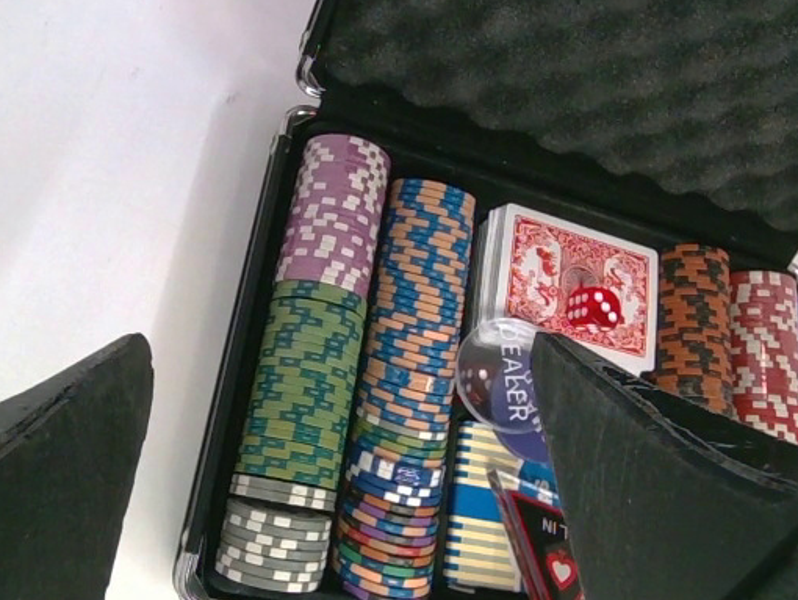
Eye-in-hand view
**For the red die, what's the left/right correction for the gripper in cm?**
Right: 11.2cm.

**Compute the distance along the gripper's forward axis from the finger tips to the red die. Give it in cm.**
About 10.0cm.

